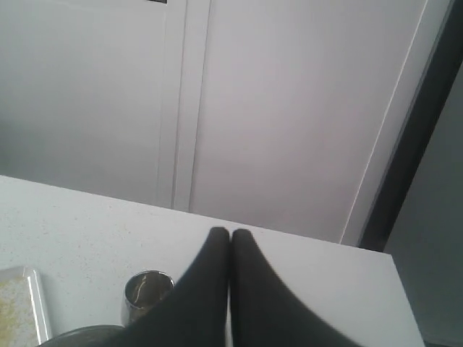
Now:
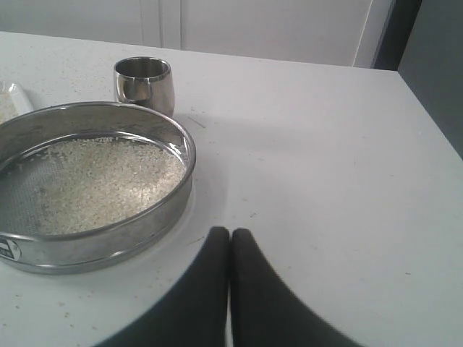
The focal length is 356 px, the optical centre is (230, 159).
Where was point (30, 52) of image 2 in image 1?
[53, 215]
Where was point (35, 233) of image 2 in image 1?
out of view
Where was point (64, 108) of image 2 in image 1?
[73, 333]
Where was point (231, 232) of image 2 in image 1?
on the gripper
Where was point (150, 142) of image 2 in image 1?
out of view
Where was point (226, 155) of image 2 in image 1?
out of view
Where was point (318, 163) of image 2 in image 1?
out of view
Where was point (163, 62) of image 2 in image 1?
[168, 277]
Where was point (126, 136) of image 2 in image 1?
out of view
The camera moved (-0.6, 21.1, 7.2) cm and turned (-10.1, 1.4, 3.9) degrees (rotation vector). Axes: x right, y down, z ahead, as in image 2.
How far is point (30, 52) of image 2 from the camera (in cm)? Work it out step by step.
Same point in image 1: (53, 215)
Lens distortion: small
Without the rotation = (53, 215) rotated by (10.1, -1.4, -3.9) degrees = (47, 164)
Disparity in y = 164 - 52 = 112 px
Pixels from centre = 164 - 159 = 5 px
Depth = (focal length · move down - pixels from centre · move ahead) / disparity = (356 · 21.1 - 5 · 7.2) / 112 = (7511.6 - 36) / 112 = 7475.6 / 112 = 66.7 cm
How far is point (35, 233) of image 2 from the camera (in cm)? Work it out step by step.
Same point in image 1: out of view, so can't triangulate
Depth ≈ 31.6 cm
